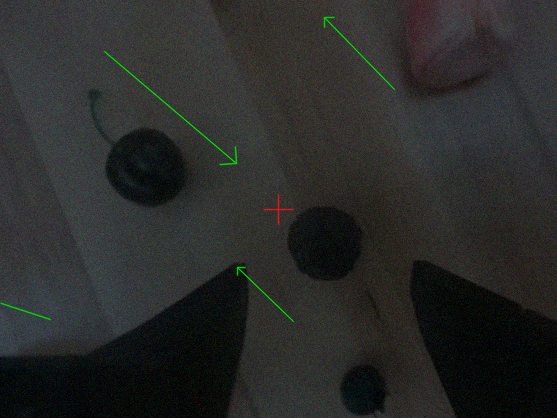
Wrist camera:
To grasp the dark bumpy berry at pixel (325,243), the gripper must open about 2.3 cm.
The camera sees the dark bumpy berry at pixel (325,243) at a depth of 11.3 cm.
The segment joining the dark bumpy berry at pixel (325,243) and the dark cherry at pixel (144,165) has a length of 6.2 cm.
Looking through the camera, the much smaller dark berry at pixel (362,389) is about 11.7 cm away.
